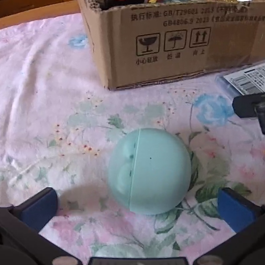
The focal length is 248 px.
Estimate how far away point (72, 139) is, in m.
0.184
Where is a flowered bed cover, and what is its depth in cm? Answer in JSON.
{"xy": [14, 114], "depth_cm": 20.1}
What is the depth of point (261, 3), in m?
0.187
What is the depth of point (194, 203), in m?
0.151
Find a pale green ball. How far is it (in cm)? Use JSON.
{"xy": [148, 170], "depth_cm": 14.0}
